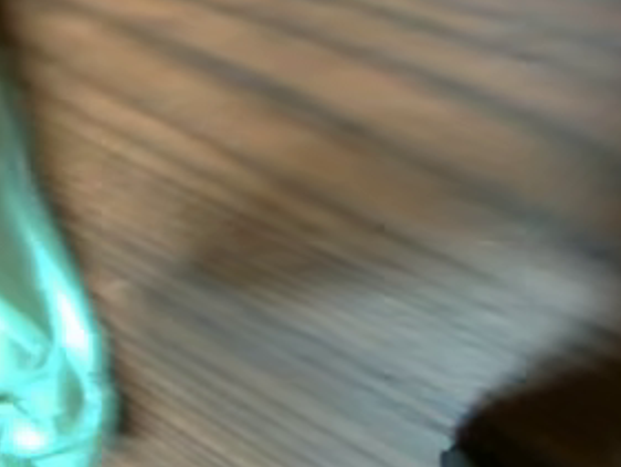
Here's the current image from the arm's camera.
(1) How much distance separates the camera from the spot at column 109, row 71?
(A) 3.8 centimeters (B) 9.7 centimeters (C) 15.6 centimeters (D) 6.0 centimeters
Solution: (B) 9.7 centimeters
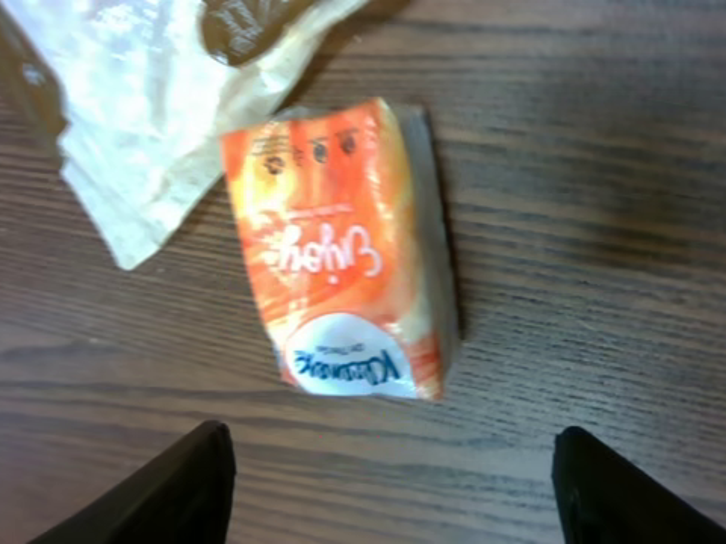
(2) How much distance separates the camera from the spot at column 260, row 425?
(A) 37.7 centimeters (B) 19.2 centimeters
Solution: (B) 19.2 centimeters
